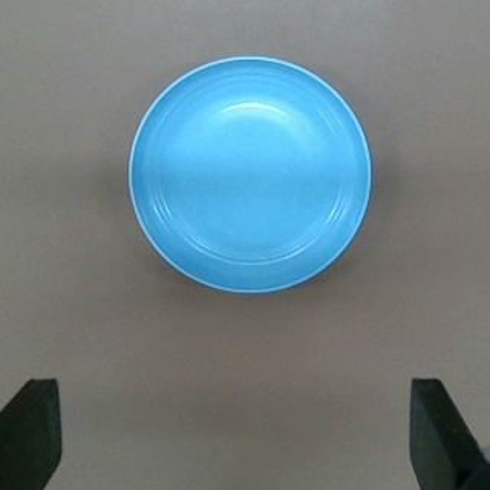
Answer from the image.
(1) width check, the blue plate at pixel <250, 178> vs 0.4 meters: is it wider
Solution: no
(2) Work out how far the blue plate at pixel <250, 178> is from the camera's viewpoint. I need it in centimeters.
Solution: approximately 50.6 centimeters
